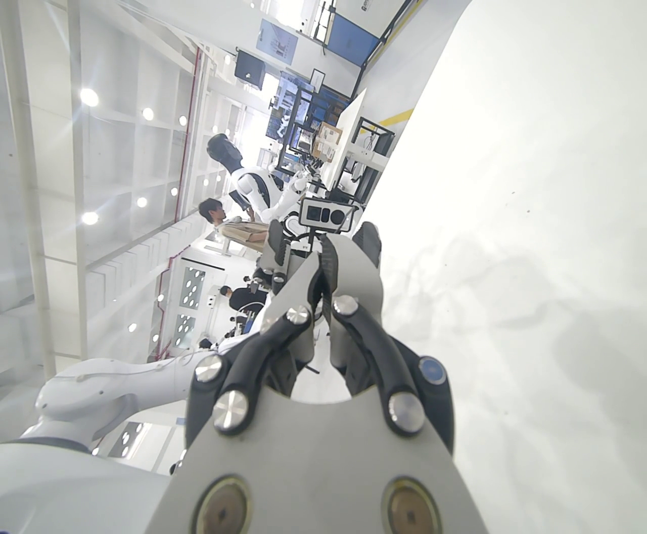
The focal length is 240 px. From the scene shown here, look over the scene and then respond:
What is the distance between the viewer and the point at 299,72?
4484 millimetres

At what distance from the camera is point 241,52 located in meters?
4.342

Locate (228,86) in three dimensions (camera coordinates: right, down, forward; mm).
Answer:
(-2256, -3860, 5143)

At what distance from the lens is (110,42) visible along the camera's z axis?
3.453 metres

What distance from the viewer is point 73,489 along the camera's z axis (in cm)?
27.0

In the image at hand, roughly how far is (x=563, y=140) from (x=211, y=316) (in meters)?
6.255

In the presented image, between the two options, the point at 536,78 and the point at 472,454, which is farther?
the point at 536,78

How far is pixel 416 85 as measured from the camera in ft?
6.667

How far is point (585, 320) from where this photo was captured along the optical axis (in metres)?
0.143

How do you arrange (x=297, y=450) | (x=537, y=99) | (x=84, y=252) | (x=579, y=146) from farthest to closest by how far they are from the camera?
(x=84, y=252), (x=537, y=99), (x=579, y=146), (x=297, y=450)

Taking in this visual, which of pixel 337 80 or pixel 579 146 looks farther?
pixel 337 80

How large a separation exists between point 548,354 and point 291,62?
18.997 ft

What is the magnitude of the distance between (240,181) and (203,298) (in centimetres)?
476.4

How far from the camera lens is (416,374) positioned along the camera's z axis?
6.9cm

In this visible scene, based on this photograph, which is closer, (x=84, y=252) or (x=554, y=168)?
(x=554, y=168)

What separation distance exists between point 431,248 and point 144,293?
21.240 feet

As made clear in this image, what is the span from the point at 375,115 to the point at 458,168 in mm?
3187

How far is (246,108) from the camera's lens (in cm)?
540.9

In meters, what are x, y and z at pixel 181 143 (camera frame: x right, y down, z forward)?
(-3.349, -2.563, 5.143)

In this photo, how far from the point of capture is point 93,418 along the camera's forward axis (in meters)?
0.395

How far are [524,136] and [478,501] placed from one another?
0.312m

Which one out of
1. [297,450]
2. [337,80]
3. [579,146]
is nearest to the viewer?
[297,450]

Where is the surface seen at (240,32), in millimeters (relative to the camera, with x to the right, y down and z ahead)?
(-1562, -3970, 4017)
